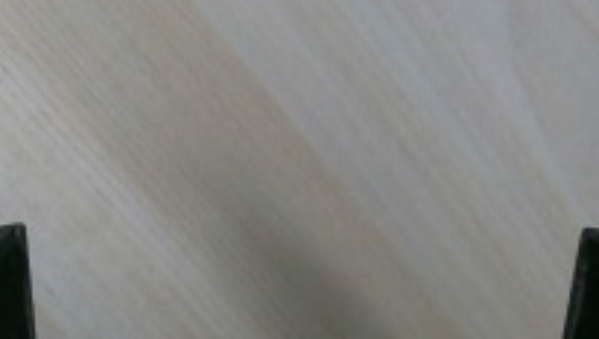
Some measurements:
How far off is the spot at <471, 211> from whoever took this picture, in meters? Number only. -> 0.172
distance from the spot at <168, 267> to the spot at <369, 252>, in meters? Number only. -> 0.053
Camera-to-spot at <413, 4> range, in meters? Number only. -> 0.168
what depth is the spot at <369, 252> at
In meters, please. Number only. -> 0.170
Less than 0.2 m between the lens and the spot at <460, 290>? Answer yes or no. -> Yes.
